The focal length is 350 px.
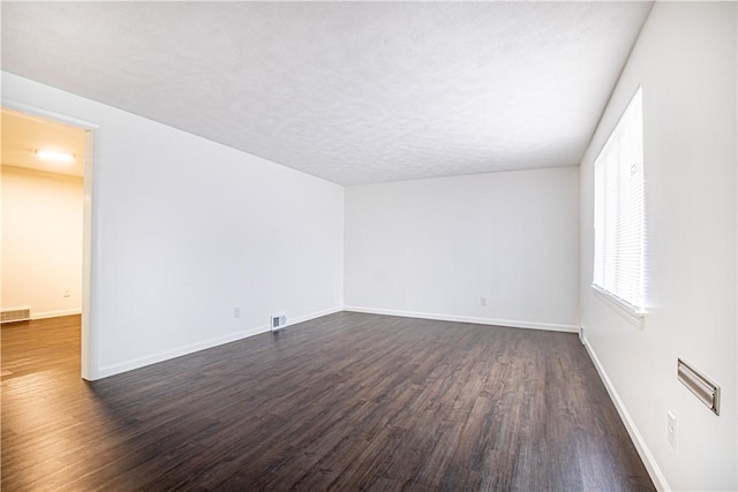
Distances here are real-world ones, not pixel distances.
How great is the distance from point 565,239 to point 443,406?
3.71 meters

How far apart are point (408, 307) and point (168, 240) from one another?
4.04 meters

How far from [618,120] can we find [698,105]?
143cm

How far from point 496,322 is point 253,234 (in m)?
3.98

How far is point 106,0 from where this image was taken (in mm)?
1788

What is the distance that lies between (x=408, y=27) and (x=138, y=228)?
3089mm

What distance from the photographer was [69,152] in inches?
188

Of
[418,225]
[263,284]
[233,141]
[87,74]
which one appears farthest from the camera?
[418,225]

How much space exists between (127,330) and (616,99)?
4.66 metres

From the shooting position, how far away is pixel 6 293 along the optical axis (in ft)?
18.0

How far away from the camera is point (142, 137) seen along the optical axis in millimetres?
3439

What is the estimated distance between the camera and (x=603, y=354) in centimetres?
318

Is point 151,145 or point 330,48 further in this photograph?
point 151,145

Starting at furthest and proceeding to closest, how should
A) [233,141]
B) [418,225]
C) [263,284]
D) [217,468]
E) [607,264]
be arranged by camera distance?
[418,225]
[263,284]
[233,141]
[607,264]
[217,468]

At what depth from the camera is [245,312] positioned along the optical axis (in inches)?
183

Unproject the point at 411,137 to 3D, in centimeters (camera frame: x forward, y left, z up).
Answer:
(390, -47, 122)

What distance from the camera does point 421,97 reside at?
2.87 m

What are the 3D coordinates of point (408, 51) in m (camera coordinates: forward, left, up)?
(2.19, -0.25, 1.23)

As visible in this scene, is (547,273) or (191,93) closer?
(191,93)

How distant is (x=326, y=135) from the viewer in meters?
3.85

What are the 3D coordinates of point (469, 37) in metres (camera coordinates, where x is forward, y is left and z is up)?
(2.04, -0.59, 1.23)

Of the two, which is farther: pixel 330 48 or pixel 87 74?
pixel 87 74

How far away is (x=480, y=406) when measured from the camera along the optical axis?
105 inches
